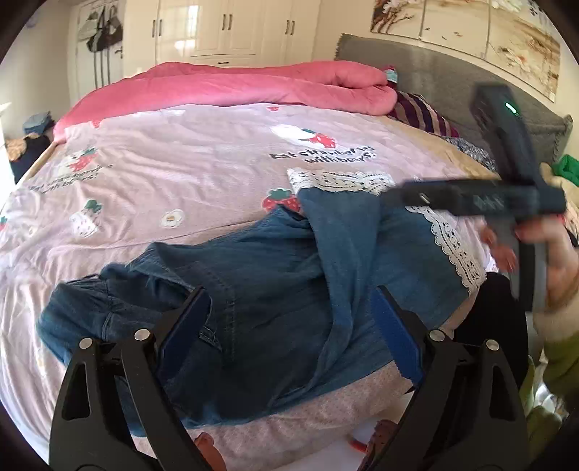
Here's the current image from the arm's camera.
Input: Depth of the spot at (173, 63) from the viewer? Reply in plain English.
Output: From the look of it, the spot at (173, 63) is 102.8 centimetres from the camera.
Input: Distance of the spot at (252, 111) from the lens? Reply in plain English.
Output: Measured from the camera, the spot at (252, 111) is 58.9 centimetres away.
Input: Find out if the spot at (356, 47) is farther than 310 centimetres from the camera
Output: No
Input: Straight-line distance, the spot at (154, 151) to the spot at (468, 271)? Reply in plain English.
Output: The actual distance between the spot at (154, 151) and the spot at (468, 271) is close to 59.5 centimetres.
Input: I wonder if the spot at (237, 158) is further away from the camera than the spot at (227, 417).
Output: Yes
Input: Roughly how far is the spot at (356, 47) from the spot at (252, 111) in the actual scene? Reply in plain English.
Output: The spot at (356, 47) and the spot at (252, 111) are 179.7 centimetres apart.
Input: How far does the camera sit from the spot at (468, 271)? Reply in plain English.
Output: Looking through the camera, the spot at (468, 271) is about 24.1 centimetres away.
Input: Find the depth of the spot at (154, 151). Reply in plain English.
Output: The spot at (154, 151) lies at roughly 37.8 centimetres from the camera.
